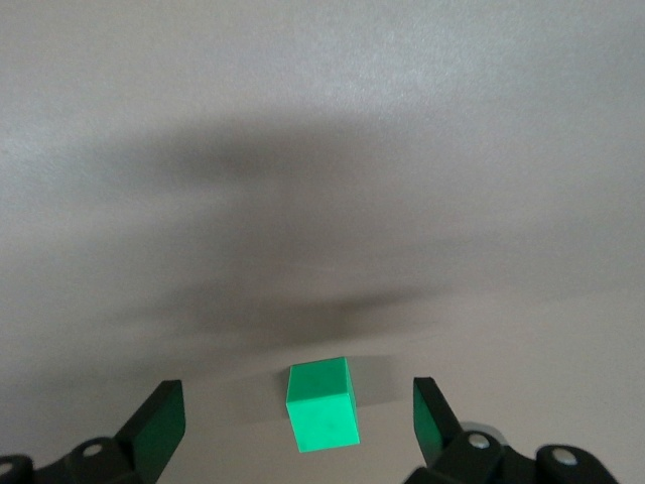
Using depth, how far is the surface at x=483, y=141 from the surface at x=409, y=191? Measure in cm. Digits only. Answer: 4.4
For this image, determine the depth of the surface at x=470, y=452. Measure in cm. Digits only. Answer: 10.0
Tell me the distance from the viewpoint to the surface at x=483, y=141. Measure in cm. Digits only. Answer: 19.9
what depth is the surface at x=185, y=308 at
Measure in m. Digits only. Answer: 0.232
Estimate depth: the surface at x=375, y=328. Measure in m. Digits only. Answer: 0.235
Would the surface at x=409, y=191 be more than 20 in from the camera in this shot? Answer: no
